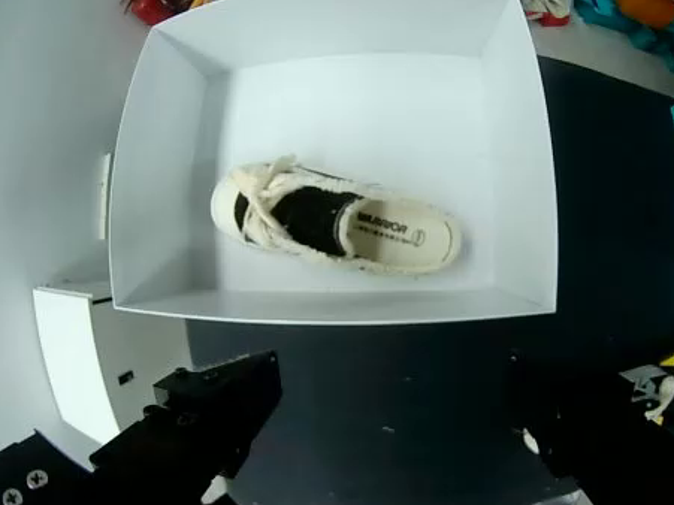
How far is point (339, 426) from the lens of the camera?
353 mm

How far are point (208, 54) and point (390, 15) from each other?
228 millimetres

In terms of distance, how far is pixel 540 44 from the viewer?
0.948 metres

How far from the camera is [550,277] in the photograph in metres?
0.187

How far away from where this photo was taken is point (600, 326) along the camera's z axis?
29.7 centimetres

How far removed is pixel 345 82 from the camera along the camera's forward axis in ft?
1.120

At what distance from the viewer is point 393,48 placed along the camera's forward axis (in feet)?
1.052

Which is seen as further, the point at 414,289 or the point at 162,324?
the point at 162,324

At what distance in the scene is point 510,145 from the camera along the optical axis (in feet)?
0.831

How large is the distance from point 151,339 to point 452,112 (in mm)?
953

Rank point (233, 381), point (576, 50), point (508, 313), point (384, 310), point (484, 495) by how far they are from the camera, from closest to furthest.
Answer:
point (233, 381) < point (508, 313) < point (384, 310) < point (484, 495) < point (576, 50)

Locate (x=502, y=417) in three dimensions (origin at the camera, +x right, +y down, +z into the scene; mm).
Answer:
(201, 214, 320)

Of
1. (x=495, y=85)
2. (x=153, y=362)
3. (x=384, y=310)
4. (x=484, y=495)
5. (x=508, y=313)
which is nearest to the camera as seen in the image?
(x=508, y=313)

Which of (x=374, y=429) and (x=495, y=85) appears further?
(x=374, y=429)

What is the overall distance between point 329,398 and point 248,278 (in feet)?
0.562

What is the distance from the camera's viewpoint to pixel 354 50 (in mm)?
330

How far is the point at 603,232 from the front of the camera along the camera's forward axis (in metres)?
0.295

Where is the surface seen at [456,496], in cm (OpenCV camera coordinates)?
(15.3, 35.7, 33.1)

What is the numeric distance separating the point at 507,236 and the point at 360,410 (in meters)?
0.261

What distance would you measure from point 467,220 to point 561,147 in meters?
0.164

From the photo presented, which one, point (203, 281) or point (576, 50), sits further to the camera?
point (576, 50)

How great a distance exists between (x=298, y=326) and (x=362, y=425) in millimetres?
147

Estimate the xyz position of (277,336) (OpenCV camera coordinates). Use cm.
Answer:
(-7.3, 9.9, 36.1)
